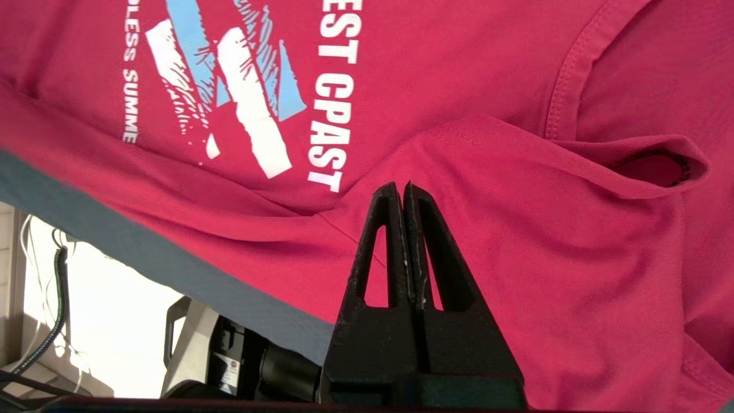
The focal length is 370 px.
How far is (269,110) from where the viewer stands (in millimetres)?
250

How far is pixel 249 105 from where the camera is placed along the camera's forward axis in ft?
0.833

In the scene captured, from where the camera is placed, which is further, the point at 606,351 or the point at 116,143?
the point at 116,143

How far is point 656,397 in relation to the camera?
0.182 meters

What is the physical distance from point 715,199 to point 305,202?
8.57 inches

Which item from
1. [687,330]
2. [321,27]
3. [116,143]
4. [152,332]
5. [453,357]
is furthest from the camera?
[152,332]

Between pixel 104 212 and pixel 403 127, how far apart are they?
291 mm

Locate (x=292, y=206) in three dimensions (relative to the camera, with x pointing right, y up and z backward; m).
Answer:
(-0.051, 0.000, -0.251)

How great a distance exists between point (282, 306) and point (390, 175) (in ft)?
0.471

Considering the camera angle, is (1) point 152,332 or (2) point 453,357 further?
(1) point 152,332

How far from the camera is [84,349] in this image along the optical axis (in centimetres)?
122.8

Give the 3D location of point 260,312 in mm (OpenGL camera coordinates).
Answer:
(-89, -88, -305)

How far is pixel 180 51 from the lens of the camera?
263 mm

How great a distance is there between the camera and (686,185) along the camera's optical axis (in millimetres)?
153

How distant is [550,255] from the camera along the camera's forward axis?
0.198 metres

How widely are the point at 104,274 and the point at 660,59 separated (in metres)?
1.382

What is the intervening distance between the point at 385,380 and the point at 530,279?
15.7 cm

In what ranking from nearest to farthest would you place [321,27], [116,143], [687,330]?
1. [687,330]
2. [321,27]
3. [116,143]

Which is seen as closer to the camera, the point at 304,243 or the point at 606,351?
the point at 606,351

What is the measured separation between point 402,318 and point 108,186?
0.977ft

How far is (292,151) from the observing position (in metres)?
0.249

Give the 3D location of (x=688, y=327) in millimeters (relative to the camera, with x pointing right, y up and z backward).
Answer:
(163, -62, -184)

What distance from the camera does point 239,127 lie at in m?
0.258
